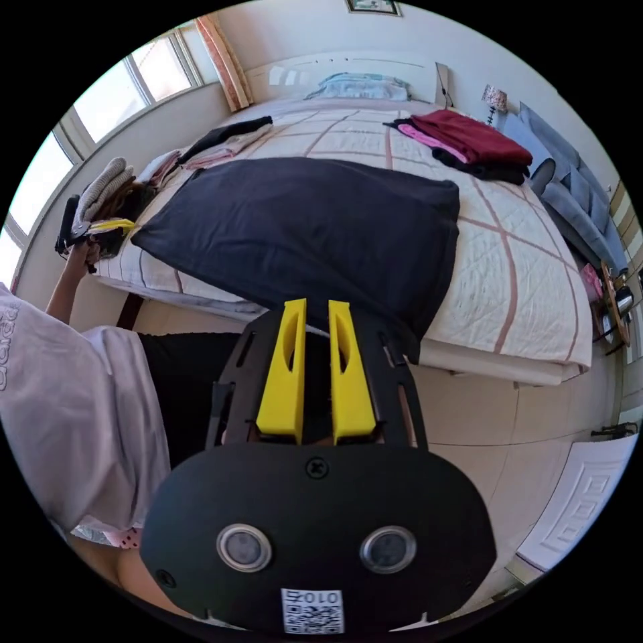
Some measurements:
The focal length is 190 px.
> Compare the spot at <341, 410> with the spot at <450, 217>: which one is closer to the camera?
The spot at <341, 410>
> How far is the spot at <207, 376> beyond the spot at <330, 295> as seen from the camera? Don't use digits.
Five centimetres
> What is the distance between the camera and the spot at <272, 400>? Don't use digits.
Seven centimetres
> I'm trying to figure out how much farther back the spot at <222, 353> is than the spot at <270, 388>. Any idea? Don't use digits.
Twenty-three centimetres
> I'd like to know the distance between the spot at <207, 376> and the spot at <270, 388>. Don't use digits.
Twenty-seven centimetres
